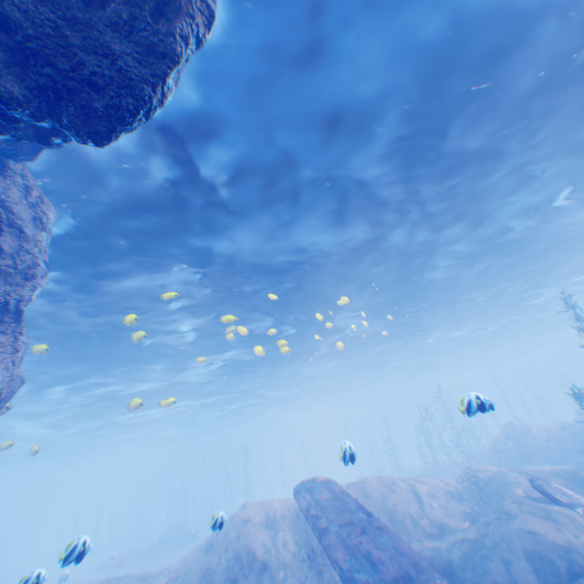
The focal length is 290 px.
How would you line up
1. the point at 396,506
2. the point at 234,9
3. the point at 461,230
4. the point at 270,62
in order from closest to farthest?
the point at 234,9
the point at 270,62
the point at 396,506
the point at 461,230

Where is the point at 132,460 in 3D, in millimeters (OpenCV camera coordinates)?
(-36706, 38810, 67312)

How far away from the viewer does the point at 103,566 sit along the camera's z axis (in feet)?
85.9

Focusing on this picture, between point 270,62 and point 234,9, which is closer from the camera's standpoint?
point 234,9

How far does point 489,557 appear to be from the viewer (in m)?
7.47

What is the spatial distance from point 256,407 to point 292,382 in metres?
12.1

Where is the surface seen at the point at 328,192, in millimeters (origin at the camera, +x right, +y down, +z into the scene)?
(1371, -3708, 10836)

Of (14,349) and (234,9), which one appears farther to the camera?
(14,349)

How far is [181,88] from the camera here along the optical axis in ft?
23.2

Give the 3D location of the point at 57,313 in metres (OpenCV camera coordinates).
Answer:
(-10.96, 1.00, 13.67)

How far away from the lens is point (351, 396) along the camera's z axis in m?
54.8

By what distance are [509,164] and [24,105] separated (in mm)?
14702

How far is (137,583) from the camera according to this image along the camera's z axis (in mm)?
11680

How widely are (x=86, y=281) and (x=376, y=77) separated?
12.9 meters

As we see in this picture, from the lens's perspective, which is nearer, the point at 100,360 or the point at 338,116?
the point at 338,116

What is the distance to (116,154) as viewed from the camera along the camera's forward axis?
8.06 meters

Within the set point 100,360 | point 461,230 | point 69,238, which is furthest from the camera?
point 100,360

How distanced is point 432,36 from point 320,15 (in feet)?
9.73

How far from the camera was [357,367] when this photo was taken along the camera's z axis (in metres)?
35.6

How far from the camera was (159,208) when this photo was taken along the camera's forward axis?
9.88 m

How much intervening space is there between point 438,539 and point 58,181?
51.5ft

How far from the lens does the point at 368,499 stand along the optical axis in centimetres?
1171

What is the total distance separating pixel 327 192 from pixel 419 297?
45.1 ft
